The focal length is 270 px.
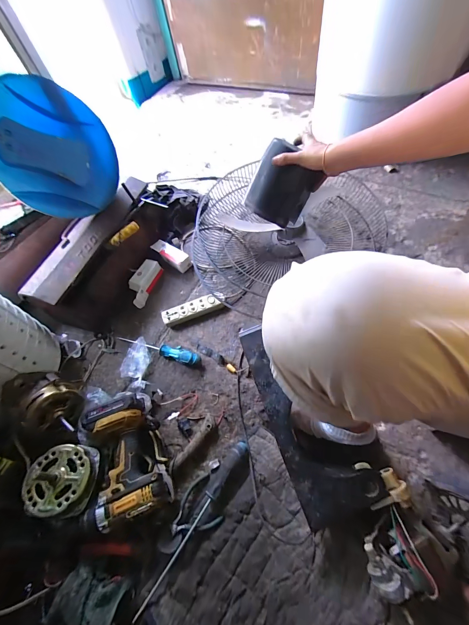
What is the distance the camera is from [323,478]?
1.446 feet

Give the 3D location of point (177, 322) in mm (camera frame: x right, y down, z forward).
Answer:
(-158, 29, 733)

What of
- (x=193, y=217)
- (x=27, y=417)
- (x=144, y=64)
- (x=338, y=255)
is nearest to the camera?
(x=338, y=255)

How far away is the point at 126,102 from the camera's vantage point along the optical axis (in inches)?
63.63

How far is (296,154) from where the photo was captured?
50.6cm

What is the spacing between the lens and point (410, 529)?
16.21 inches

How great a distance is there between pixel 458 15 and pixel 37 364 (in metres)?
1.501

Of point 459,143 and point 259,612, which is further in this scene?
point 259,612

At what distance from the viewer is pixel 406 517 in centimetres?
42.9

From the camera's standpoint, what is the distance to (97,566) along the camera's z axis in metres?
0.471

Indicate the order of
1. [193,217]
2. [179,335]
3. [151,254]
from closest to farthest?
[179,335]
[151,254]
[193,217]

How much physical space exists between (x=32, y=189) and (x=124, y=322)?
0.391m

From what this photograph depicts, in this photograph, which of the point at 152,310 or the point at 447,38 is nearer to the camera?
the point at 152,310

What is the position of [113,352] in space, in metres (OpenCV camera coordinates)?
(-0.328, 0.109, 0.720)

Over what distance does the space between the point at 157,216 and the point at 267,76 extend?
44.52 inches

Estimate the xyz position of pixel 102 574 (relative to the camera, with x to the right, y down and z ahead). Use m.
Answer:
(-0.231, 0.460, 0.465)

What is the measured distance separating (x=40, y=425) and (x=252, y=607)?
502 mm

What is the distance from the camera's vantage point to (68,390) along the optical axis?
1.857 ft

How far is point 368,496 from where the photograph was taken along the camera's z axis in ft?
1.428

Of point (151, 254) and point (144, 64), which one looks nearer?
point (151, 254)

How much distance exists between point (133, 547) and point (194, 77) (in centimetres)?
216.6

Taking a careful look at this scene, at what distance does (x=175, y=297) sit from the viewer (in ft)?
2.566

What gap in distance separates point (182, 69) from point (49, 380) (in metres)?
1.892
